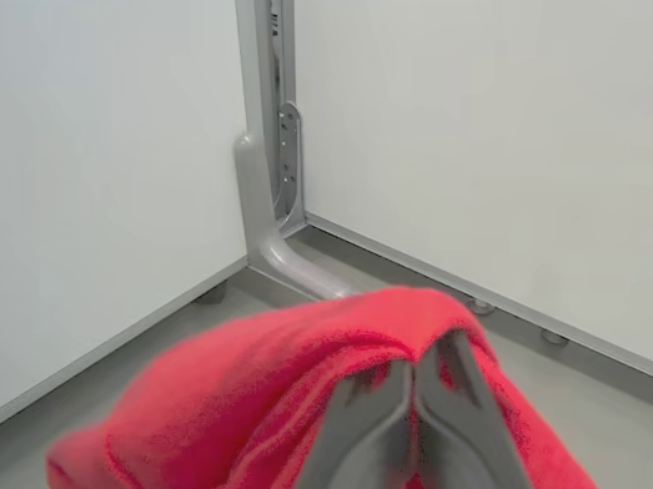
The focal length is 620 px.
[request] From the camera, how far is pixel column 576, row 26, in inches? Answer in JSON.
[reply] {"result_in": 21.6}
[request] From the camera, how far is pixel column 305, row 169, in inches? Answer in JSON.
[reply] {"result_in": 33.9}
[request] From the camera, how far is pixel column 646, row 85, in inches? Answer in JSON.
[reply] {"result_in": 20.9}
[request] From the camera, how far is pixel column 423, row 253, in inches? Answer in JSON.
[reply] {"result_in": 31.0}
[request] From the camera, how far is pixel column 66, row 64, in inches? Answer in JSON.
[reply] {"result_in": 20.9}
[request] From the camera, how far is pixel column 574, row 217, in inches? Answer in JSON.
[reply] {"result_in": 24.9}
